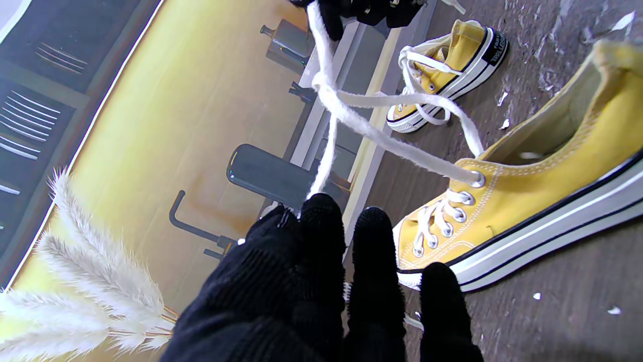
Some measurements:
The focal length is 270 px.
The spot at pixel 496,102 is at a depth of 282 millimetres.
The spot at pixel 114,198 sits 493 millimetres from the camera.
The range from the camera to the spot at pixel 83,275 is 471 millimetres.
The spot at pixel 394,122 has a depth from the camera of 467 millimetres.
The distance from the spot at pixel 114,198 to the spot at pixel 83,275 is 141 millimetres.
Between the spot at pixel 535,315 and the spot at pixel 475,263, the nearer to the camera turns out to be the spot at pixel 535,315.
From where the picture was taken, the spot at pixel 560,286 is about 147 millimetres away.
